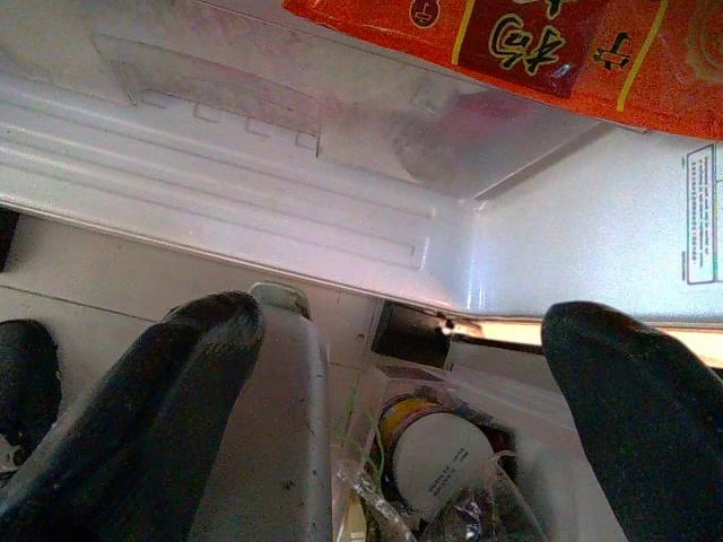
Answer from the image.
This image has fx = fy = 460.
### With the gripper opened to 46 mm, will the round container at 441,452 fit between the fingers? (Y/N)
N.

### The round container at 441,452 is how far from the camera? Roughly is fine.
415 mm.

